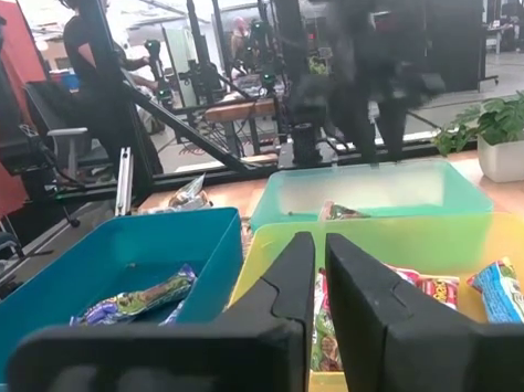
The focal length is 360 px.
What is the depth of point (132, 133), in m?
0.73
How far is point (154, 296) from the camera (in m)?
0.37
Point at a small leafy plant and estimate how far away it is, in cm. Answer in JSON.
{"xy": [503, 116], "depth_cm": 51.4}
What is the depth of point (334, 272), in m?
0.09
